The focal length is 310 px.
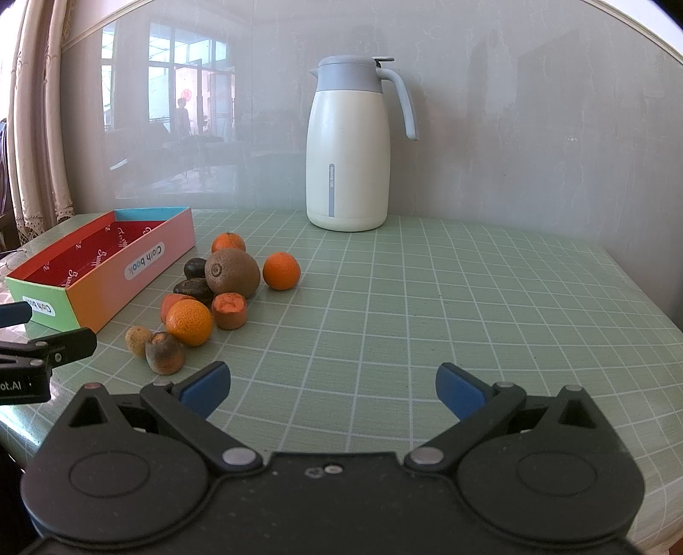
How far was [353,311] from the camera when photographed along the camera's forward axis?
0.293 metres

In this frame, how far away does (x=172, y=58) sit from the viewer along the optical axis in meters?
0.475

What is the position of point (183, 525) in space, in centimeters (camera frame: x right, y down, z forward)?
(-2.4, 3.7, 3.6)

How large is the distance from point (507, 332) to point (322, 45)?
532mm

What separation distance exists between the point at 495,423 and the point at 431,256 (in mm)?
353

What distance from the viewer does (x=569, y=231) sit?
50.3 cm

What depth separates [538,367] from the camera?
0.219m

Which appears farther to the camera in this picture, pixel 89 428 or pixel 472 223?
pixel 472 223

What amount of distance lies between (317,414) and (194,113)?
620 millimetres

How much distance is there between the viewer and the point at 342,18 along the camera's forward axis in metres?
0.407

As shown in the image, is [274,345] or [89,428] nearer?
[89,428]

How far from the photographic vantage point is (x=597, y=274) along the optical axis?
368 mm

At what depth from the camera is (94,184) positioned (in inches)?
25.46

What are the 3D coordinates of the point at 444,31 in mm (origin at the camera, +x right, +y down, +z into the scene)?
(186, -442, 388)

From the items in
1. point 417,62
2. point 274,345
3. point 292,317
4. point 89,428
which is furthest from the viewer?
point 417,62

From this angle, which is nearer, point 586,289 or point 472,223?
point 586,289

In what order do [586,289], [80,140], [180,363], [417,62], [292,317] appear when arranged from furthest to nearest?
[80,140] > [417,62] > [586,289] > [292,317] > [180,363]

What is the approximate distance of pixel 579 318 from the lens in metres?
0.274

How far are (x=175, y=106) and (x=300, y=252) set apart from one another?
1.525ft

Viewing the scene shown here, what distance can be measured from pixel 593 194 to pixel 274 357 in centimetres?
64.5

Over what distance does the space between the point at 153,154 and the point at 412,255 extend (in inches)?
23.61

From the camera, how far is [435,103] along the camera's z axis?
45.8 centimetres

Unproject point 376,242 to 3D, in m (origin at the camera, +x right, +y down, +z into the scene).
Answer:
(0.056, -0.066, 0.436)
